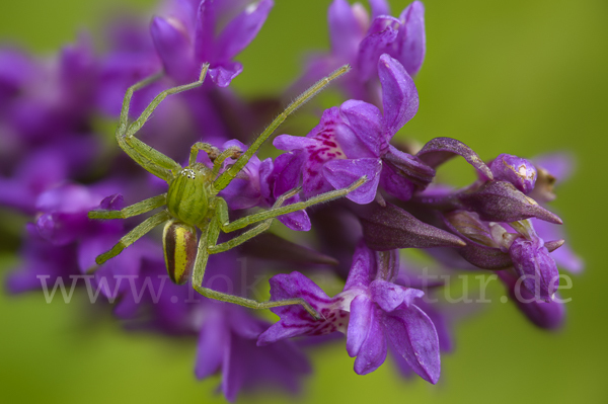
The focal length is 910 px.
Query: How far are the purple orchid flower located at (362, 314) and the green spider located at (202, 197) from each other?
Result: 21 mm.
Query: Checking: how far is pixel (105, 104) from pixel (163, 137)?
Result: 6 mm.
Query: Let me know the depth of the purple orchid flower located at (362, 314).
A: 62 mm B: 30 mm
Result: A
